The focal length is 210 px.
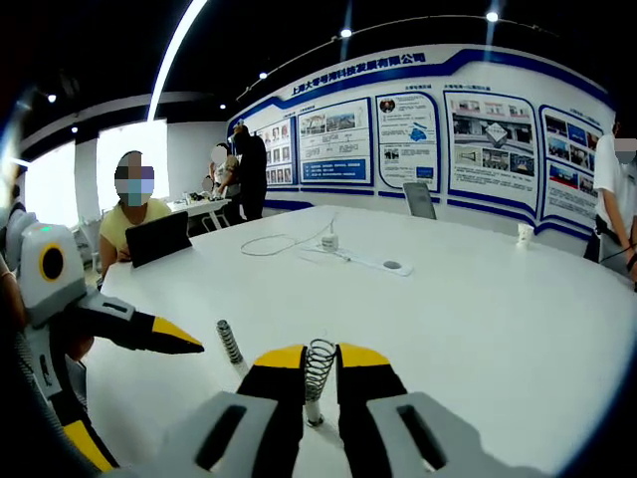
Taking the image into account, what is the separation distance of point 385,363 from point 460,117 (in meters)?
2.20

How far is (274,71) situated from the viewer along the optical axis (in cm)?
240.3

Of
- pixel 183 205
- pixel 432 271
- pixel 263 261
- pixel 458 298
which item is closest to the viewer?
pixel 458 298

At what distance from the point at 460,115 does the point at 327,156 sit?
1.70 metres

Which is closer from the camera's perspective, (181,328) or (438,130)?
(181,328)

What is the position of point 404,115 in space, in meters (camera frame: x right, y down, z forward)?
(0.845, -1.348, 1.722)

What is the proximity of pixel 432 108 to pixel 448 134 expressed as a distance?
31.8 centimetres

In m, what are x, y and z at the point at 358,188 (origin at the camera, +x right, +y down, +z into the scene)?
(0.433, -0.682, 2.390)

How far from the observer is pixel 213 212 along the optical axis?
197.8 cm

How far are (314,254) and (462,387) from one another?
429mm

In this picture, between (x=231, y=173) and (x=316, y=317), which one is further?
(x=231, y=173)

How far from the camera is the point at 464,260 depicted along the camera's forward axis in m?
0.44

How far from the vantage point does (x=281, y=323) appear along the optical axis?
0.28 metres

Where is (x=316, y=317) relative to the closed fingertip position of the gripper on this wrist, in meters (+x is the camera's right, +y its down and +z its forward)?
(-0.013, 0.040, 0.163)

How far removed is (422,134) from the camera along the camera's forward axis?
1.68 m

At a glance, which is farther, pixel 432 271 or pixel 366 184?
pixel 366 184

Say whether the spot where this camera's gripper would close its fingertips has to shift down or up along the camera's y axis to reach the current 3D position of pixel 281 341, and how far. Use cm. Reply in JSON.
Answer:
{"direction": "down", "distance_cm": 5.7}

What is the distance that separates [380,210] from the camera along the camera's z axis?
2.29 m

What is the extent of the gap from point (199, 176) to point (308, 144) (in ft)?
9.18

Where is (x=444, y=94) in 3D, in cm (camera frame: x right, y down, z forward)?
(118.0, -147.1, 135.8)

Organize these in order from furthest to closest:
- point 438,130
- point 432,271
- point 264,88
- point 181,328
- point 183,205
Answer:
point 264,88 → point 183,205 → point 438,130 → point 432,271 → point 181,328

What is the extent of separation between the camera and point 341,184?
8.311ft

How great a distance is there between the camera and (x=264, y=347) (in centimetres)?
22.8

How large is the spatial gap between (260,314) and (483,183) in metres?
2.06

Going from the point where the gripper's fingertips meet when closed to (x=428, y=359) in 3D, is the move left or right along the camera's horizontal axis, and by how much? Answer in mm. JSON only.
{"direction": "right", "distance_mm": 118}

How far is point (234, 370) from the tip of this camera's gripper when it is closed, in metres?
0.14

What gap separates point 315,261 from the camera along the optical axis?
1.560 feet
